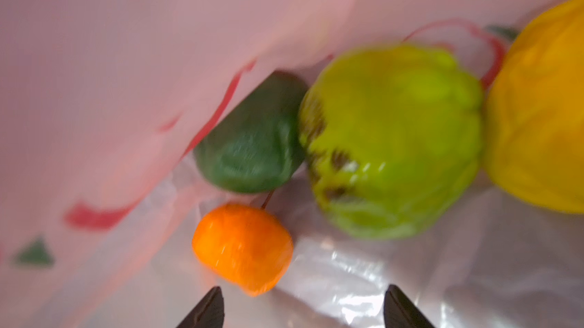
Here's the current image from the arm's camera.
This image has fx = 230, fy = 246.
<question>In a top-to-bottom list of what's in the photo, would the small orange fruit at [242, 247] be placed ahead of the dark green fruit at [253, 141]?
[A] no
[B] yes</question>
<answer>A</answer>
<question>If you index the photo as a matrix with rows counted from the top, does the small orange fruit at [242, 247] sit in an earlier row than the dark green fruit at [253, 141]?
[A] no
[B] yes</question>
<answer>A</answer>
